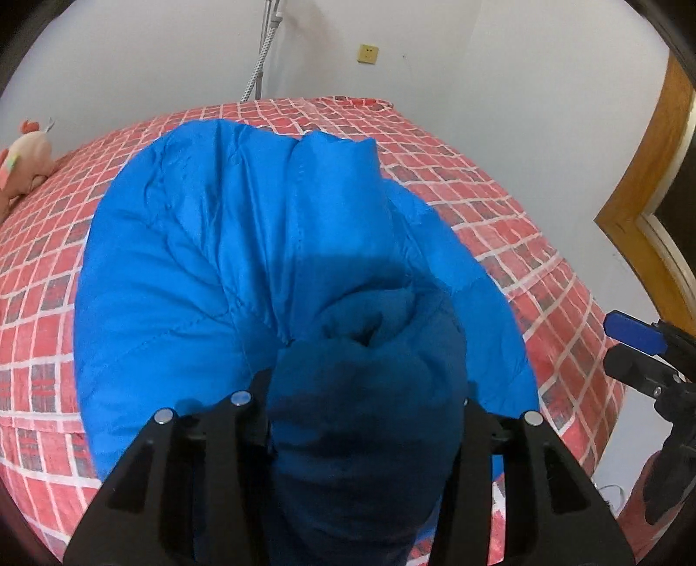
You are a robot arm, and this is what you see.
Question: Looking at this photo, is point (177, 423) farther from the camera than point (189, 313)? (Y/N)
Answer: N

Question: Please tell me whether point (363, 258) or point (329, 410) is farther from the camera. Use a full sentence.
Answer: For point (363, 258) versus point (329, 410), the deeper object is point (363, 258).

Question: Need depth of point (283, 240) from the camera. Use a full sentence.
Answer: In this image, the depth of point (283, 240) is roughly 0.153 metres.

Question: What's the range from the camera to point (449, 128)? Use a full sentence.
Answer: The z-distance from the camera to point (449, 128) is 1.182 metres.

